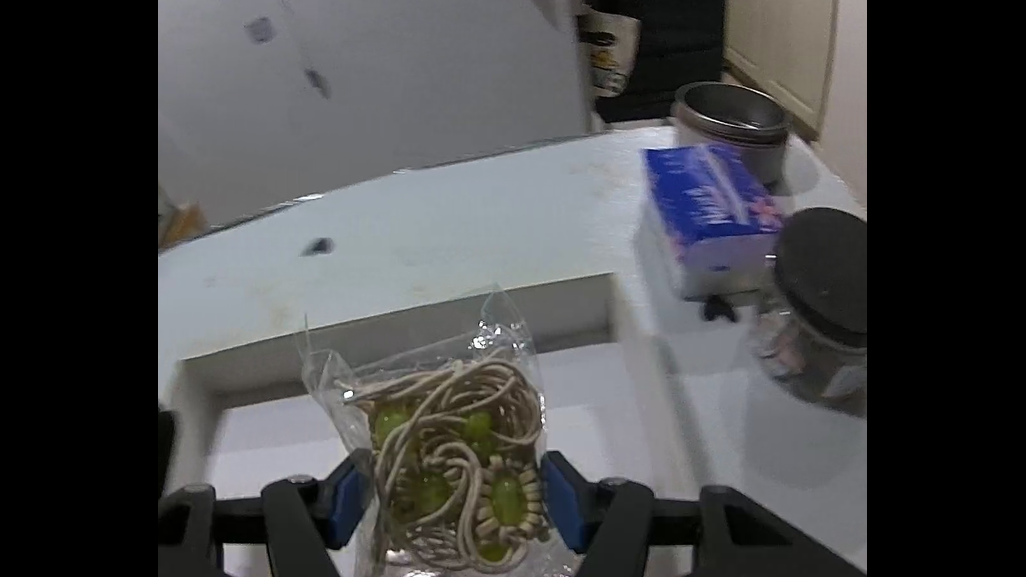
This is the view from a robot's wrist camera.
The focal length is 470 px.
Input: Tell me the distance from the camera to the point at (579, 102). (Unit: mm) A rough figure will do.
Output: 1092
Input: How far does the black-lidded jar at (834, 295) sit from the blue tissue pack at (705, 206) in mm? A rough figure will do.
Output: 110
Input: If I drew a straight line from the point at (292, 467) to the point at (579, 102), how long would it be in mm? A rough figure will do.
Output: 1047
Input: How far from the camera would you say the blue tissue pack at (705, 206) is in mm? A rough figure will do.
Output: 299
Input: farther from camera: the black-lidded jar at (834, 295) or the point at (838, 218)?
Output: point at (838, 218)
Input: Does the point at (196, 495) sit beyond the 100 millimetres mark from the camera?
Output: No.
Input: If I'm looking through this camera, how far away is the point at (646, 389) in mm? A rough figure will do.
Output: 247
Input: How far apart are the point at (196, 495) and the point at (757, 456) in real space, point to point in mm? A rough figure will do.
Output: 272
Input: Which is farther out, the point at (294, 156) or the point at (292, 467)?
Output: point at (294, 156)
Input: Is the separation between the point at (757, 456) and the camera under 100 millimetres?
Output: No.
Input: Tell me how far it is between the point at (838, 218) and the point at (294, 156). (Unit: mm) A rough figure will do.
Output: 1153
